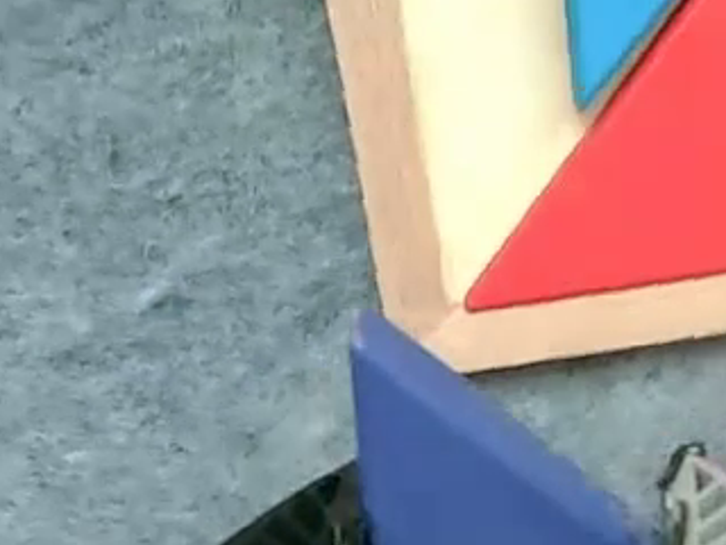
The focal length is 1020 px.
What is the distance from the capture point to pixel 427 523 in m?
0.121

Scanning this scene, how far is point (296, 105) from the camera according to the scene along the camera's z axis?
170mm

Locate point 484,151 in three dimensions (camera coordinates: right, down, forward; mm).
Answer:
(20, -20, 166)

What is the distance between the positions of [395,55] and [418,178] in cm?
1.9

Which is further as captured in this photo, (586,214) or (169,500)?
(169,500)

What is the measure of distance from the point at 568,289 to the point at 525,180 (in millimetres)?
19

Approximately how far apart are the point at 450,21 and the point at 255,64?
0.032 metres

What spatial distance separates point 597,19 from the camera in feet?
0.502

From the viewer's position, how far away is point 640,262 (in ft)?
0.529

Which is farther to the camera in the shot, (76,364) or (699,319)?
(76,364)

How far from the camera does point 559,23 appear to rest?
0.161 metres

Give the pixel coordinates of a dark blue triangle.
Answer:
(475, 539)

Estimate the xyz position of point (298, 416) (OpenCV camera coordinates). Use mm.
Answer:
(-12, 26, 183)

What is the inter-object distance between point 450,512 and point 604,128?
2.68 inches

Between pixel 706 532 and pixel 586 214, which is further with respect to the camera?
pixel 586 214

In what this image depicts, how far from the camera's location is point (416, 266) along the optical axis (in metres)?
0.166

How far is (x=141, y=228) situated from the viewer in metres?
0.177

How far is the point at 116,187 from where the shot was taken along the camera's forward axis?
0.176m
